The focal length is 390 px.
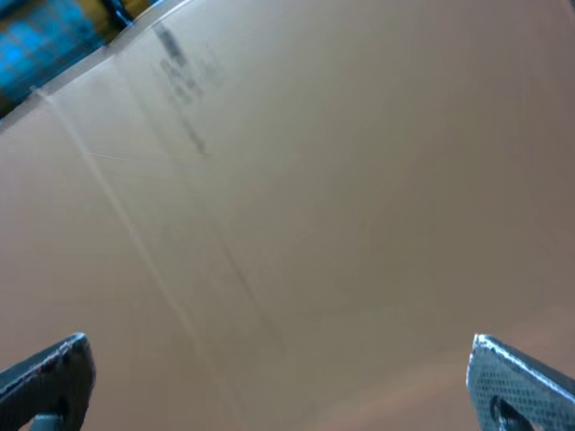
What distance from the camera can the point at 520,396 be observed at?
0.252 ft

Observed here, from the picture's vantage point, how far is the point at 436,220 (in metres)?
0.649

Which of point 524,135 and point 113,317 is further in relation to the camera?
point 113,317

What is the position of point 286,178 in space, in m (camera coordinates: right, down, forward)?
(-0.001, -0.062, 0.663)

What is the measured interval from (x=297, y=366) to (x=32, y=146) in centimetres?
63.4

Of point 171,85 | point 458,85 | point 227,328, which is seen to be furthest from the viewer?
point 227,328

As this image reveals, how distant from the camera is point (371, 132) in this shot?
0.638 m

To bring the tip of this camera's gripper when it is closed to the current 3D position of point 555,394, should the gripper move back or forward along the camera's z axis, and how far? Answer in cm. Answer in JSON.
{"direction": "back", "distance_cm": 2.8}

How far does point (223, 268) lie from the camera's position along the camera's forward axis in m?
0.699

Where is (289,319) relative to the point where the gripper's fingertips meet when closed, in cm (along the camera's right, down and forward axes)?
(0.5, 15.1, 60.3)

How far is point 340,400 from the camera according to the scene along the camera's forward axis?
27.79 inches

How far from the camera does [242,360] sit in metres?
0.718

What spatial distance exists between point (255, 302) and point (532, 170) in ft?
1.664

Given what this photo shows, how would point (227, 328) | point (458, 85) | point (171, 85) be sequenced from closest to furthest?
point (458, 85)
point (171, 85)
point (227, 328)

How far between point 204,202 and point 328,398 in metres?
0.419

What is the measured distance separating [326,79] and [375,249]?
0.966 feet

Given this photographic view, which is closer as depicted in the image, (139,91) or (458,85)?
(458,85)

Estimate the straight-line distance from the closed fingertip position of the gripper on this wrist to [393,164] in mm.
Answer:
587

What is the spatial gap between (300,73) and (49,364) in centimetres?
62.2

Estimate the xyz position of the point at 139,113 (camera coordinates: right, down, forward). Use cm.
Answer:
(-26.0, -18.0, 67.6)

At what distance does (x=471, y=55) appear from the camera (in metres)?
0.605

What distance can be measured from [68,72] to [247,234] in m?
0.430

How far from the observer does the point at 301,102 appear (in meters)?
0.643

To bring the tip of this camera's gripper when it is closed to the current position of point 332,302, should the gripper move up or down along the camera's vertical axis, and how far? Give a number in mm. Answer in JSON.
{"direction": "down", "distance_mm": 118}

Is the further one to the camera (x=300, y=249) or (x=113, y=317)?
(x=113, y=317)

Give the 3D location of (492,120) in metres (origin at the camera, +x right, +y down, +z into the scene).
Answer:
(0.324, -0.150, 0.616)

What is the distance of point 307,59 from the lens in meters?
0.632
